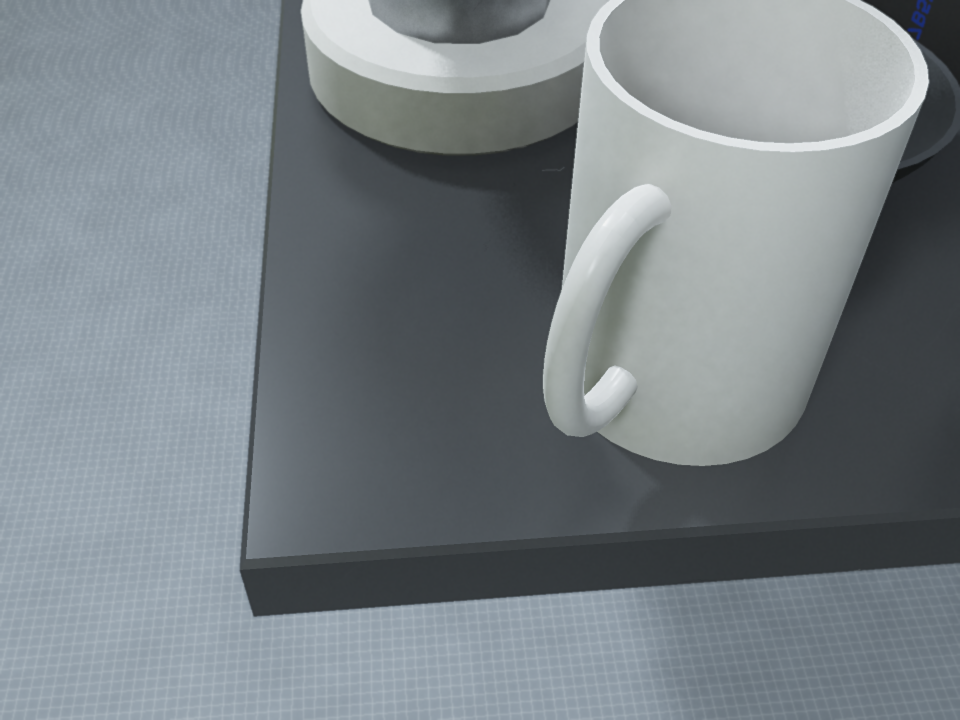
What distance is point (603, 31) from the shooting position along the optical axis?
0.258 meters

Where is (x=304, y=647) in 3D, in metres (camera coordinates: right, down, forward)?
(-0.174, 0.285, 1.023)

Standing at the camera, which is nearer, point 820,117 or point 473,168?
point 820,117

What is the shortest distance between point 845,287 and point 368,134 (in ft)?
0.675

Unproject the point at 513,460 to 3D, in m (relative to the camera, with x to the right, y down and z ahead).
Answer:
(0.010, 0.030, 0.304)

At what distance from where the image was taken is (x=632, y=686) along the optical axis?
100.0 centimetres

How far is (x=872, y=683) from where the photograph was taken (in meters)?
1.006

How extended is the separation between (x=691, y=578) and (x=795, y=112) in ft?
0.455

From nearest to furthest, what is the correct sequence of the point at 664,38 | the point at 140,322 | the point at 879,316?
the point at 664,38 < the point at 879,316 < the point at 140,322

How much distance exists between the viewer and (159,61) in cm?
173.4

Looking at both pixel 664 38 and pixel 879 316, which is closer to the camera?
pixel 664 38

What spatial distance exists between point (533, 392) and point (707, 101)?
101mm

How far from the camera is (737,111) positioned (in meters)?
0.303

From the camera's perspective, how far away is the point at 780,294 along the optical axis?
253mm

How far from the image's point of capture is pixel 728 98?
0.986 feet

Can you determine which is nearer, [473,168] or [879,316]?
[879,316]

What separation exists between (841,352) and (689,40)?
11.5 cm

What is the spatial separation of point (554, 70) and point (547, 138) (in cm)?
3.1

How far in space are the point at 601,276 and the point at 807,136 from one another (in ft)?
0.344

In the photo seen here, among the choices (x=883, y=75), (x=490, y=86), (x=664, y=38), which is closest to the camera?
(x=883, y=75)

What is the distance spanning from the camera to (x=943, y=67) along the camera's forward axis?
0.389 m

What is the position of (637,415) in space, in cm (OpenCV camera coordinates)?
(4.5, 1.6, 29.5)

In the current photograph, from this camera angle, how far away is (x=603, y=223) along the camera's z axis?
0.753ft
